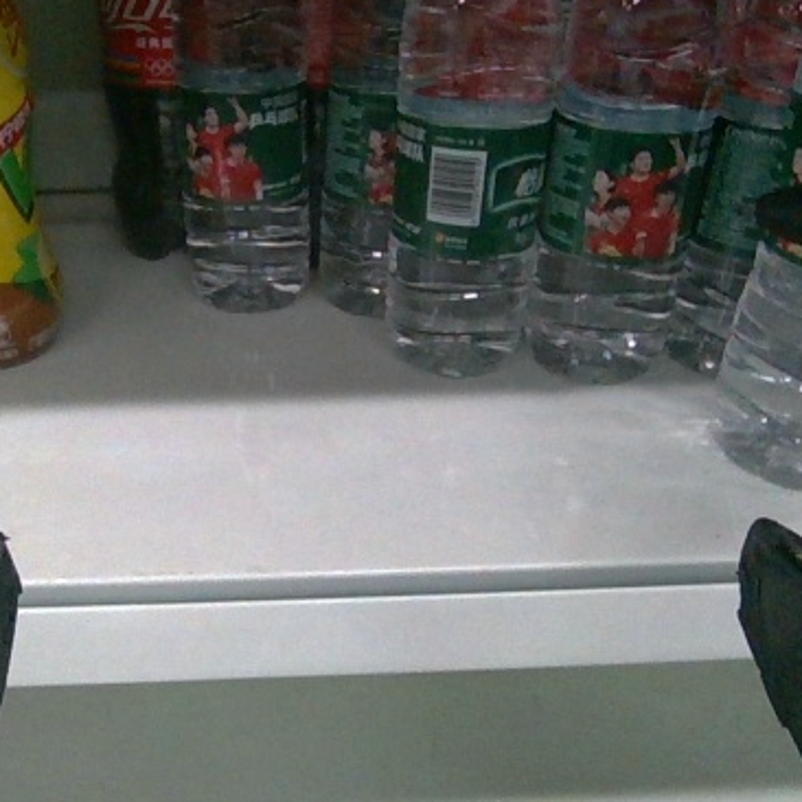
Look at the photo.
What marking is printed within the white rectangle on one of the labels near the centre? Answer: A barcode with dark vertical lines is printed there.
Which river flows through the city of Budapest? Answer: The Danube
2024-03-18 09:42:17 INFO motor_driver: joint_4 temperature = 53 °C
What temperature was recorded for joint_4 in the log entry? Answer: The recorded temperature for joint_4 was 53 °C.
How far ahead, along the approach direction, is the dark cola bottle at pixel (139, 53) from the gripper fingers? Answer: 39.6 centimetres
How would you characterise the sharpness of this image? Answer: Somewhat soft and grainy
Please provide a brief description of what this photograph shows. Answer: The photograph shows several bottled drinks standing on a white shelf, with parts of a black gripper visible at the left and right edges.
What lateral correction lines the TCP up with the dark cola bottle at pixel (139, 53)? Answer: left: 8.4 centimetres
